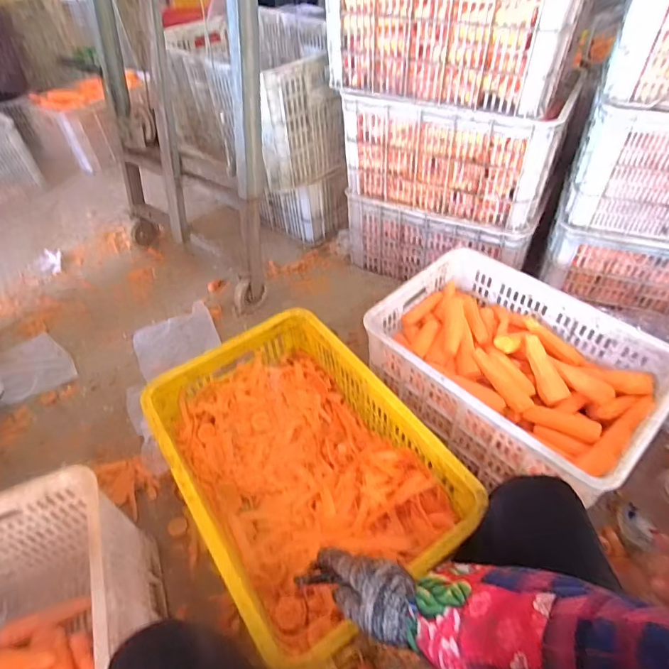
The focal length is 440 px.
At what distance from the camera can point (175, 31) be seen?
4.499 ft

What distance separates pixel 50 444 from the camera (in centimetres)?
107.6

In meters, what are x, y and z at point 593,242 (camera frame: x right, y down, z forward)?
(0.614, -0.218, 1.046)

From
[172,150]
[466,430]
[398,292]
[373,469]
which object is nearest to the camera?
[373,469]

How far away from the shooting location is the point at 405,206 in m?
1.196

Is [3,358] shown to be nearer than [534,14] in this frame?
No

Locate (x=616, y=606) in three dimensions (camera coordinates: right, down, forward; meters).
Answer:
(0.201, 0.194, 0.314)

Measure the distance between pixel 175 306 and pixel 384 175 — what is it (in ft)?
2.409

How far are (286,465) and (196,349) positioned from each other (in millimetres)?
558

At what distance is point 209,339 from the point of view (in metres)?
1.259

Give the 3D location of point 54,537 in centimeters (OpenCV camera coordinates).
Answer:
(-49.8, 36.0, 78.4)

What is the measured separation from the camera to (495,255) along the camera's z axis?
3.791 ft

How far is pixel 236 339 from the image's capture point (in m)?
0.889

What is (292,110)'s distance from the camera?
1.144 meters

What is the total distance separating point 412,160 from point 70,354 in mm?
1084

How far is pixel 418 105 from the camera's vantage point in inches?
39.08

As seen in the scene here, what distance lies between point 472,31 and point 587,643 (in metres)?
0.968

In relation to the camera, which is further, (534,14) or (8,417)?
(8,417)

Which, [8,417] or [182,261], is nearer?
[8,417]

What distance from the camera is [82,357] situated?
4.130ft

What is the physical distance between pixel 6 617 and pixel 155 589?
28.1cm

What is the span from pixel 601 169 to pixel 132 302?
133.2cm

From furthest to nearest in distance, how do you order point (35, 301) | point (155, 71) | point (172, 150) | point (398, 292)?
point (35, 301)
point (172, 150)
point (155, 71)
point (398, 292)
